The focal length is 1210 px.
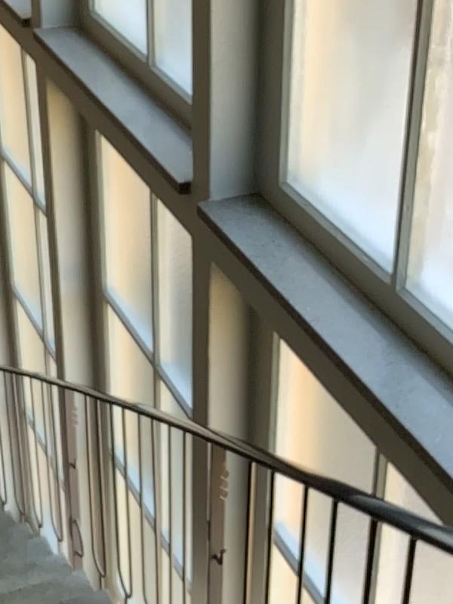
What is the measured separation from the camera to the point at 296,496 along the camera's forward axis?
257 centimetres

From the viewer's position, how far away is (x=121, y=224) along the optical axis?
4672 mm

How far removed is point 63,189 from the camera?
197 inches

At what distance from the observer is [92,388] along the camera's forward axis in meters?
5.01

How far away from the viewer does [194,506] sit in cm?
393

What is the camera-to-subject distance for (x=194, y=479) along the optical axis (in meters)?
3.93

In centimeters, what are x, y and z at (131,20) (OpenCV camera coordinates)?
(-32, -95, 410)

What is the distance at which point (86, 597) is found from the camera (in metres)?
4.61

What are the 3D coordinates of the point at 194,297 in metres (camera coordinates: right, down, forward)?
(-0.10, -0.01, 3.93)

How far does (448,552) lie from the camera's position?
2.10 m

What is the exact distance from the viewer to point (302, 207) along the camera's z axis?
3.24 meters

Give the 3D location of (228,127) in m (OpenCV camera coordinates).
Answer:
(0.01, -0.47, 3.29)
